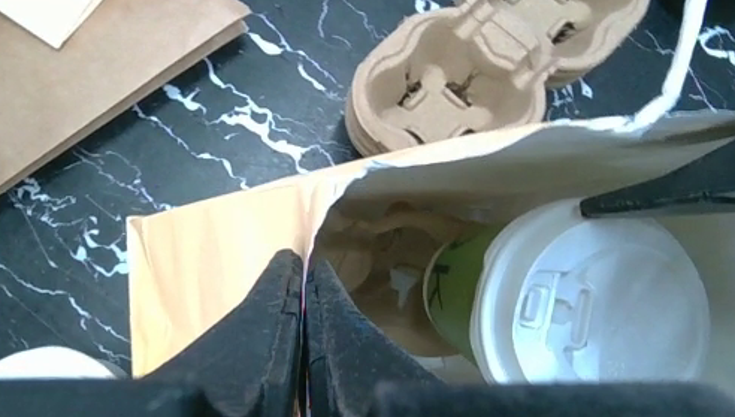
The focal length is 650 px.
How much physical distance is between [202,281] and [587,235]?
0.445ft

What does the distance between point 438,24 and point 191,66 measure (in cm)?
18.5

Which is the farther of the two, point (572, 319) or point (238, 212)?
point (572, 319)

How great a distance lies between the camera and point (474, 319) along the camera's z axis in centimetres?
23.9

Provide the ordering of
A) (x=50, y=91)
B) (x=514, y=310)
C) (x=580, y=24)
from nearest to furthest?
(x=514, y=310)
(x=50, y=91)
(x=580, y=24)

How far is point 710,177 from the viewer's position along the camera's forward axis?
18.4 centimetres

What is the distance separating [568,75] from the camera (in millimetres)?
399

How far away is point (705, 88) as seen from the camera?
513 millimetres

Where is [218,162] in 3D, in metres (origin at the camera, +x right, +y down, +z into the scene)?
(-0.104, -0.032, 0.444)

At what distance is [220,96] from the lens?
1.479 ft

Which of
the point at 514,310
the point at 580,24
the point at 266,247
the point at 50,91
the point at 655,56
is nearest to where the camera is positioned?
the point at 266,247

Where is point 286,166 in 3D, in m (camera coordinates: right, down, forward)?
(-0.058, -0.030, 0.451)

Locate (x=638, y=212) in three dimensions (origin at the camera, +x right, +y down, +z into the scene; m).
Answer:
(0.086, 0.001, 0.214)

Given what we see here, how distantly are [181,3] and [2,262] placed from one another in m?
0.209

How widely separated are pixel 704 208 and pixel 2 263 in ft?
1.323

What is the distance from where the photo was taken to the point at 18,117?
0.391m

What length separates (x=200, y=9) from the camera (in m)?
0.411

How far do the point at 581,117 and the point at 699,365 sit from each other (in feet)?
0.919

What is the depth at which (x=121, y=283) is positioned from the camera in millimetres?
421

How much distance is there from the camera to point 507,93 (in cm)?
37.9

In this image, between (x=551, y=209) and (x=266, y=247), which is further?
(x=551, y=209)

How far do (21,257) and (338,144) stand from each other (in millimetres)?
228

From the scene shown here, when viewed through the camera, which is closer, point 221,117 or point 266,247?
point 266,247
